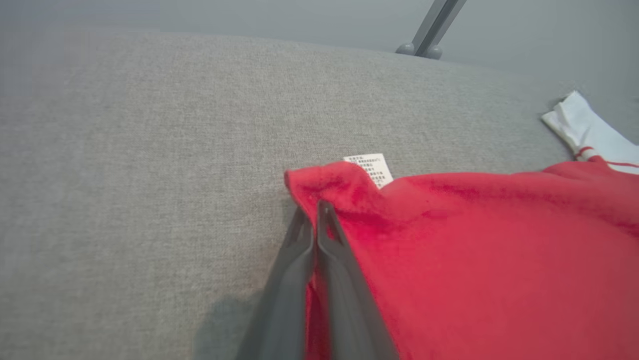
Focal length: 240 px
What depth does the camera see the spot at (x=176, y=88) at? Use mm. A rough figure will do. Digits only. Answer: 145
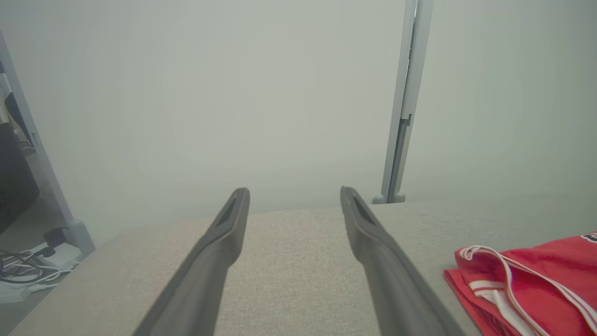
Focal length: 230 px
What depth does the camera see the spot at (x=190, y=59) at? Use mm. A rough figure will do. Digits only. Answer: 552
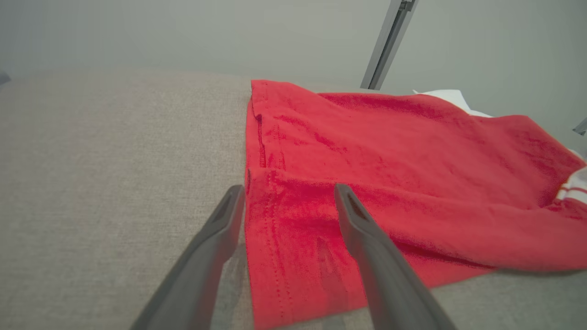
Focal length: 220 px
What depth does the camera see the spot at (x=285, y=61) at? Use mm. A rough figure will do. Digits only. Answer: 599
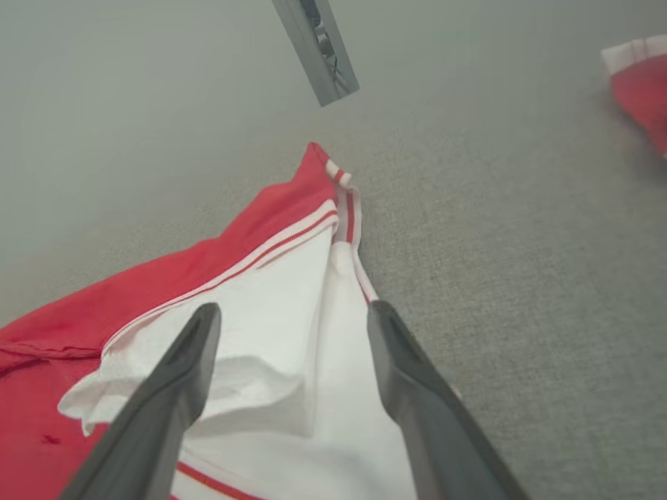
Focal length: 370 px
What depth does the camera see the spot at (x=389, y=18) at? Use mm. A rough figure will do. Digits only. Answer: 579
